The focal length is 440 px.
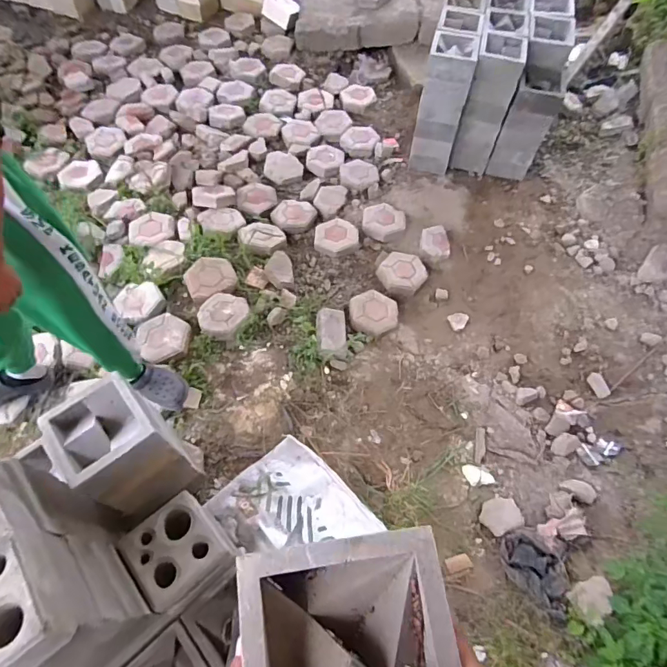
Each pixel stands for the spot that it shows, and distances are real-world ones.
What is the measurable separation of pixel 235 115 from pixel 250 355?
1.57m

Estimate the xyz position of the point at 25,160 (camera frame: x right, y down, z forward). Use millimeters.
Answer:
(-1617, -909, 2318)

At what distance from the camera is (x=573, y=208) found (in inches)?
86.81

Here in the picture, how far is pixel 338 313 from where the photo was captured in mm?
1735

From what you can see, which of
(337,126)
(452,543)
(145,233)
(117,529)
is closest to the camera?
(117,529)

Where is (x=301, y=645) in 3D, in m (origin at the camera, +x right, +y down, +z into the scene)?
(-0.032, 0.310, 0.438)

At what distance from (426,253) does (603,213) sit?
86.9 cm

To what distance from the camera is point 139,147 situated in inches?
92.74

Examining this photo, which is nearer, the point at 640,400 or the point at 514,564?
the point at 514,564

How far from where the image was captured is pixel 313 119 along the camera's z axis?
2533 mm

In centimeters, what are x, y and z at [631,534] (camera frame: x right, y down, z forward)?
(90.6, 61.0, 134.2)

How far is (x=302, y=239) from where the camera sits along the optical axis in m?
2.10

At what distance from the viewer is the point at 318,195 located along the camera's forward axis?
2223mm

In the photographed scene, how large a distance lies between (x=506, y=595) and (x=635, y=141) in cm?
227.8

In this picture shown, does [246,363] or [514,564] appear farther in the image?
[246,363]

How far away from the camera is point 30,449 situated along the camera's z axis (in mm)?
1251

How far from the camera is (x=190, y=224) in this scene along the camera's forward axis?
1.98 metres

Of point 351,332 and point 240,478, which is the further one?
point 351,332

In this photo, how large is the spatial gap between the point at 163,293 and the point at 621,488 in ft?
5.97

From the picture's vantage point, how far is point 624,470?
152.0cm

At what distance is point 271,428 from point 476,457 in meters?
0.72

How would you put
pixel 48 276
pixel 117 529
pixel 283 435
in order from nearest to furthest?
pixel 48 276
pixel 117 529
pixel 283 435

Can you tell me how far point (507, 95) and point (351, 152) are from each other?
0.80 metres
